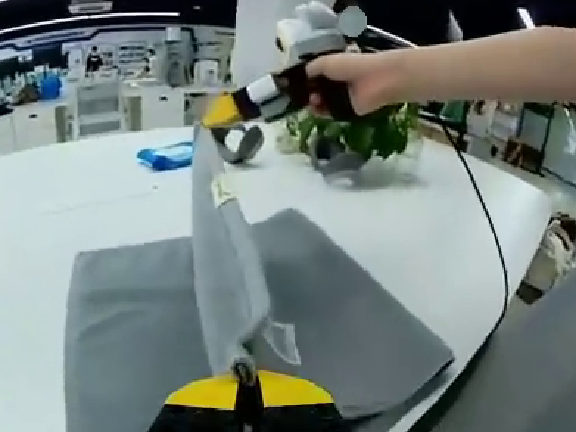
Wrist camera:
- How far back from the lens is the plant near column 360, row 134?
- Estimated at 0.743 m.
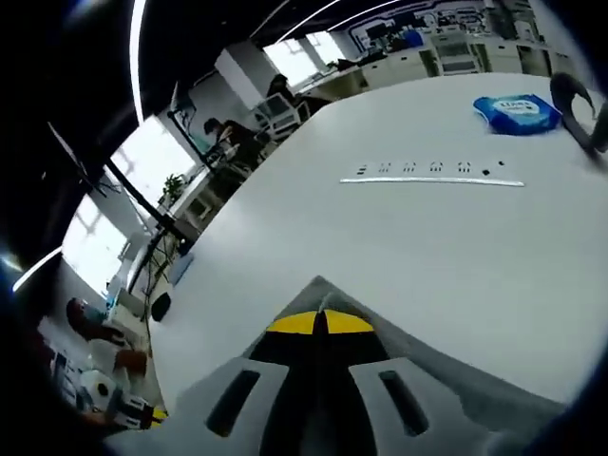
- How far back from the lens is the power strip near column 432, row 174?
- Estimated at 0.233 m.
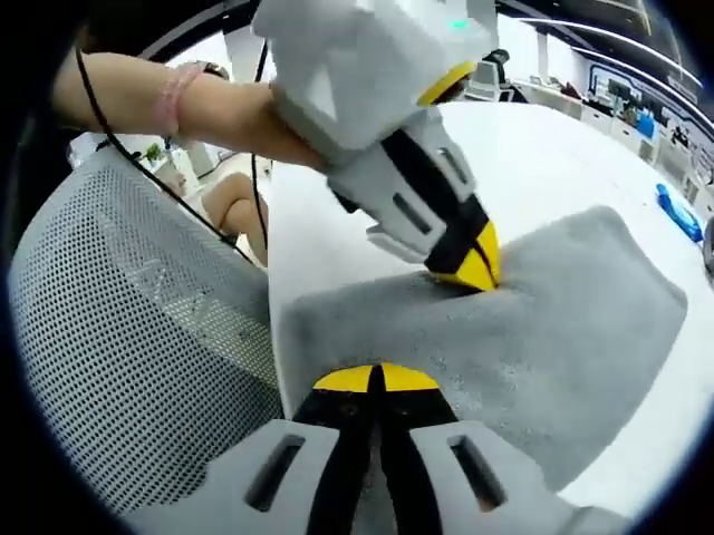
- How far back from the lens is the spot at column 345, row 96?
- Estimated at 0.062 m.
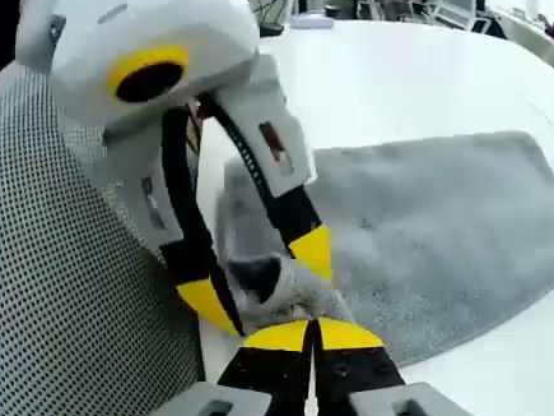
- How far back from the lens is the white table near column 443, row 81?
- Estimated at 0.351 m.
